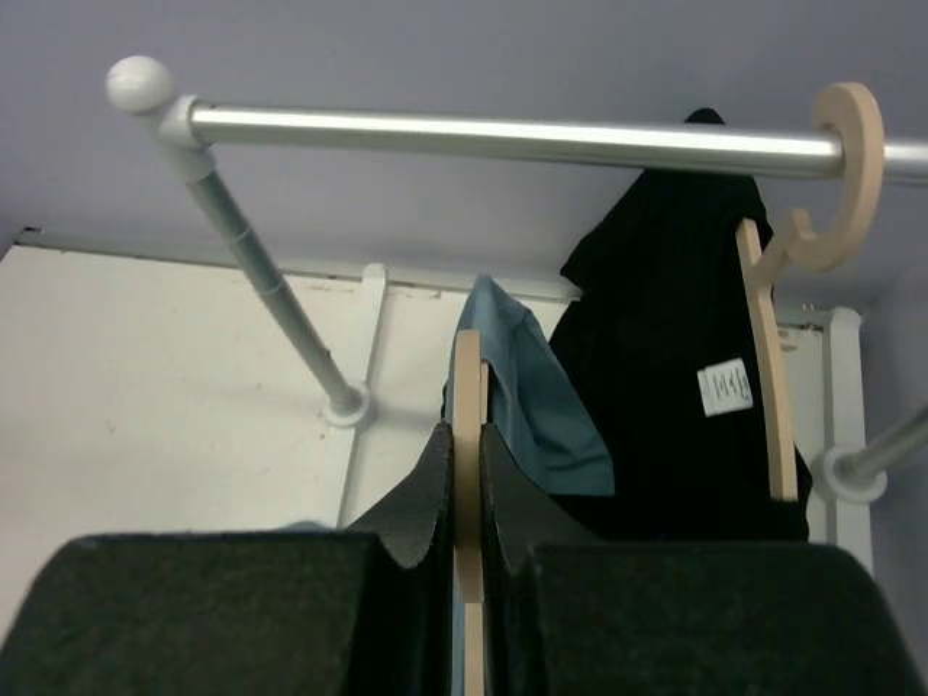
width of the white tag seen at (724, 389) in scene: 3.1 cm
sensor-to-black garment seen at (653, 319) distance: 51.4 cm
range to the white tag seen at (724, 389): 36.0 cm
